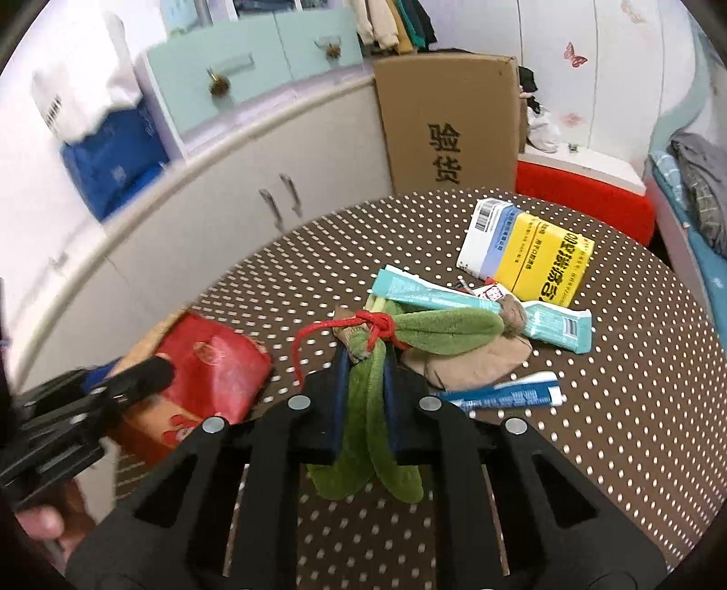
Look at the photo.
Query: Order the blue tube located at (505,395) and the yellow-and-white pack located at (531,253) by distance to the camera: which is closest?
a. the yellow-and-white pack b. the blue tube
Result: b
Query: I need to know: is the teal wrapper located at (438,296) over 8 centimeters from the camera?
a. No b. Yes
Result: b
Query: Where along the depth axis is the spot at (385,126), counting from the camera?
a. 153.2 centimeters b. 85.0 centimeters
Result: b
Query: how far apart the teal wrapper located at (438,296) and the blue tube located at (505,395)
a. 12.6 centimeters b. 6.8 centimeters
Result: b
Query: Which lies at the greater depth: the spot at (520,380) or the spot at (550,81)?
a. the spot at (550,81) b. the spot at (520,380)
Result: a
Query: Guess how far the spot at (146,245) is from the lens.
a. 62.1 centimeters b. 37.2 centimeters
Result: b
